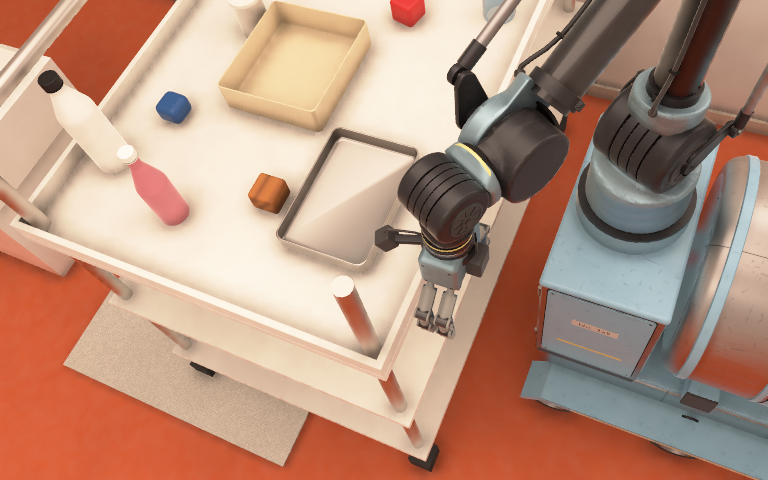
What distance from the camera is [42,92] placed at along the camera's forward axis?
178.5 cm

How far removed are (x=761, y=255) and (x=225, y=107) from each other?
0.950 metres

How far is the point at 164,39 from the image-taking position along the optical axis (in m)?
1.347

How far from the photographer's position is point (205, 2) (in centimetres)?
139.7

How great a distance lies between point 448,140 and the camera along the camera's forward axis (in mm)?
1142

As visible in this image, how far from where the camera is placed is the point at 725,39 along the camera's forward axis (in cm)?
175.2

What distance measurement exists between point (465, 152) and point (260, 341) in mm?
755

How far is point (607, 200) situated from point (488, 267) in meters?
0.610

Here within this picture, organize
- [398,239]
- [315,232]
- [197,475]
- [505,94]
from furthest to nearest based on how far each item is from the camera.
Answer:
[197,475] > [315,232] > [398,239] > [505,94]

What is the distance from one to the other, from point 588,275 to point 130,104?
2.969 feet

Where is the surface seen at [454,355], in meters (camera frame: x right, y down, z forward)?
(0.167, 0.274, 1.608)

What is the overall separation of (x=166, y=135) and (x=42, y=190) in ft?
0.757

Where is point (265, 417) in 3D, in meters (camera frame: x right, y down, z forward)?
(-0.309, 0.462, 1.767)

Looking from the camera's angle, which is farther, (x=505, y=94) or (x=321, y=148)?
(x=321, y=148)

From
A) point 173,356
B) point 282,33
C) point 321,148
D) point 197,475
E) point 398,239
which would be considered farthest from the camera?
point 173,356

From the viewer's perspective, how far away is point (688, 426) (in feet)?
4.821

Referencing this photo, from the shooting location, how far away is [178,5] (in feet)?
4.446

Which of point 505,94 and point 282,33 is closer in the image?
point 505,94

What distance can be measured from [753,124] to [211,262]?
1620mm

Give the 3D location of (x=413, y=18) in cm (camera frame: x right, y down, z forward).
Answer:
(5.5, -41.0, 125.7)

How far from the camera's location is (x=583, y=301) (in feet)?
3.912

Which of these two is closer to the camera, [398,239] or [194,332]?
[398,239]

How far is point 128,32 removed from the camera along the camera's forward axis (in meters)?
2.569
